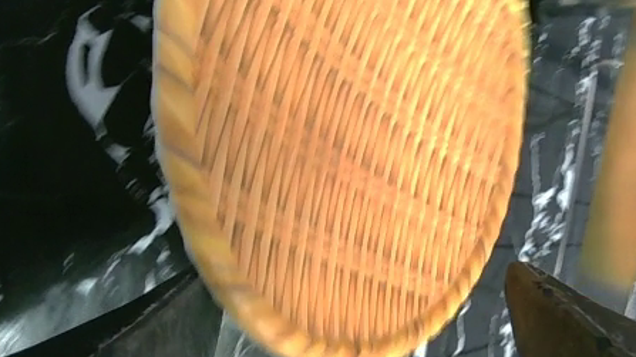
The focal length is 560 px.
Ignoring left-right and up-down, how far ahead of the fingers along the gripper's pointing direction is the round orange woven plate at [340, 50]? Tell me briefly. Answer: Roughly 2.7 in ahead of the tips.
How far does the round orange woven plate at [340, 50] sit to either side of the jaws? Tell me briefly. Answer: From here, 0.4 in left.
